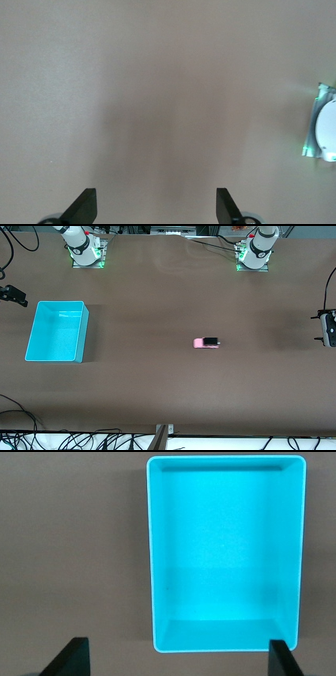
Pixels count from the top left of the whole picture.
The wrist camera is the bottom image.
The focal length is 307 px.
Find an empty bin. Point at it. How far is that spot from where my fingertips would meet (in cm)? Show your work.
Where the fingertips would meet: at (181, 646), depth ~ 16.4 cm
Empty bin: at (225, 460), depth ~ 49.4 cm
Ahead = object depth - fingertip depth = 49.4 - 16.4 = 33.0 cm
Right of the fingertips ~ 4.9 cm
Down from the fingertips ~ -18.0 cm
Total distance = sqrt(ahead**2 + right**2 + down**2) = sqrt(33.0**2 + 4.9**2 + (-18.0)**2) = 37.9 cm
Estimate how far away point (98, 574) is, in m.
0.589
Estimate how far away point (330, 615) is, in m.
0.603
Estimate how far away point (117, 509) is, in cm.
56.8
